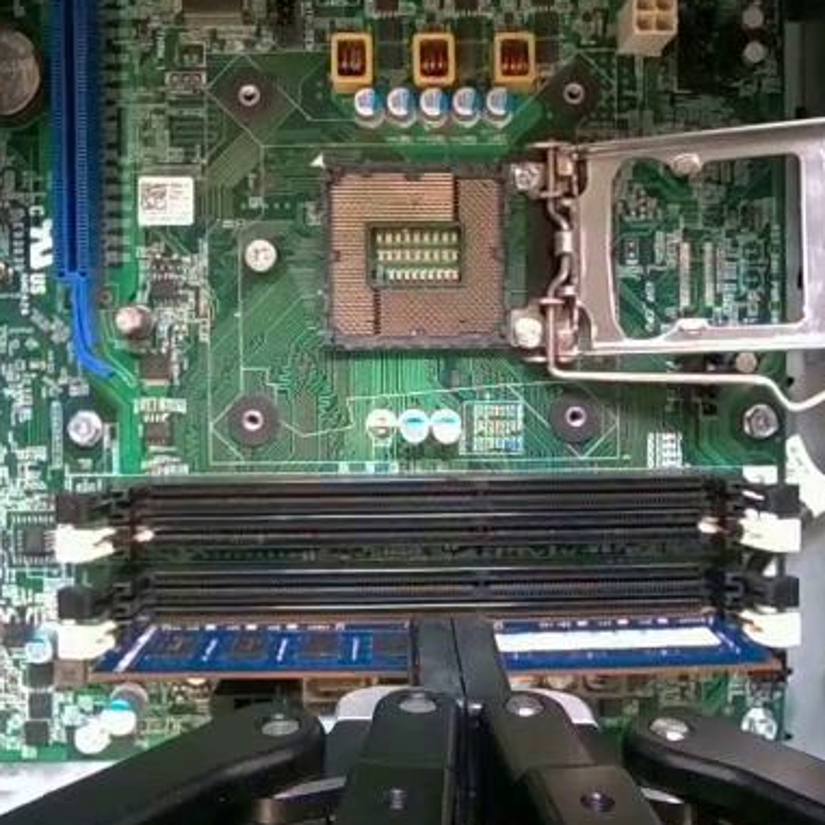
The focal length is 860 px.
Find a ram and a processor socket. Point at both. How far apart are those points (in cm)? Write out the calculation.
Ram: pixel (271, 646), depth ≈ 18.2 cm
Processor socket: pixel (423, 254), depth ≈ 19.9 cm
Gap across the image ≈ 9.2 cm
Depth gap = 19.9 − 18.2 = 1.7 cm
Distance = √(gap across the image² + depth gap²) = √(9.2² + 1.7²) = 9.4 cm
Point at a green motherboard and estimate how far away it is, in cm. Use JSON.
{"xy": [241, 349], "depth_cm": 20.0}
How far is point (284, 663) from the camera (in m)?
0.176
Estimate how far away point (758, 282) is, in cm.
19.9
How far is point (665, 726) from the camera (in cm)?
11.0
